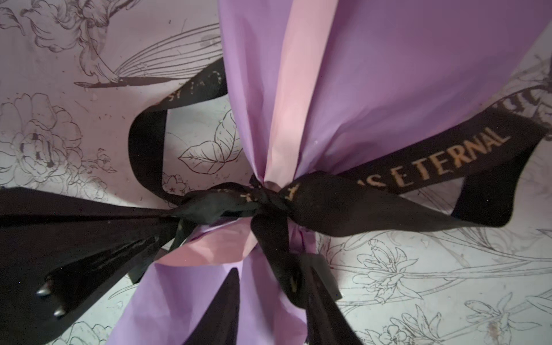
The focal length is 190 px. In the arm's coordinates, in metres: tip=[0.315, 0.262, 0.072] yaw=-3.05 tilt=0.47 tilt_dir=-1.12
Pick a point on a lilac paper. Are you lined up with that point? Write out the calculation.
Lilac paper: at (257, 313)
Going straight down, the gripper lands at: (270, 272)
Error right in the picture ≈ -0.005 m
Error up in the picture ≈ -0.015 m
Picture right, in the arm's axes = (cos(yaw), sin(yaw)) = (cos(-3.05), sin(-3.05)) = (-0.996, -0.091)
Picture up, in the arm's axes = (-sin(yaw), cos(yaw)) = (0.091, -0.996)
Move = error right * picture right + error up * picture up = -0.005 * (-0.996, -0.091) + (-0.015) * (0.091, -0.996) = (0.004, 0.015) m
Target = tip + move = (0.315, 0.262) + (0.004, 0.015) = (0.319, 0.277) m
Length of the move = sqrt(0.004^2 + 0.015^2) = 0.016 m
Lined up (within 0.02 m)? 0.016 < 0.02, so yes
